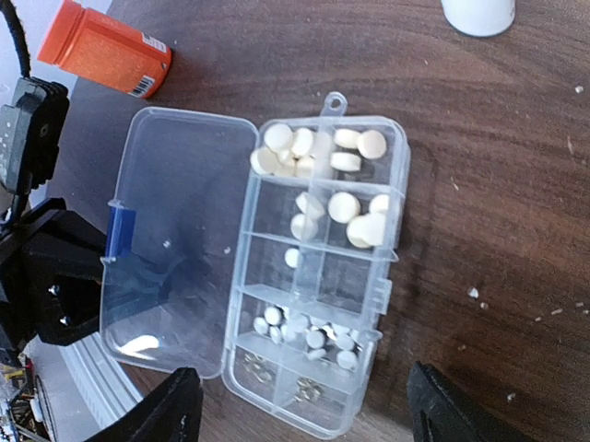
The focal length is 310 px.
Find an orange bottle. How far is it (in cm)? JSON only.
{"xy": [106, 51], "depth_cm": 17.5}
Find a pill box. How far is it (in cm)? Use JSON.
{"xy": [346, 276], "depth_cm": 12.0}
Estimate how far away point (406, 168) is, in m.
0.109
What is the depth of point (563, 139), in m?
0.083
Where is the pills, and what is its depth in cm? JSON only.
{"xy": [346, 207], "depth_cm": 11.8}
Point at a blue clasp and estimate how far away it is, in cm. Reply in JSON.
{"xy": [120, 230], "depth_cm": 12.7}
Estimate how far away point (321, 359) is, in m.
0.121
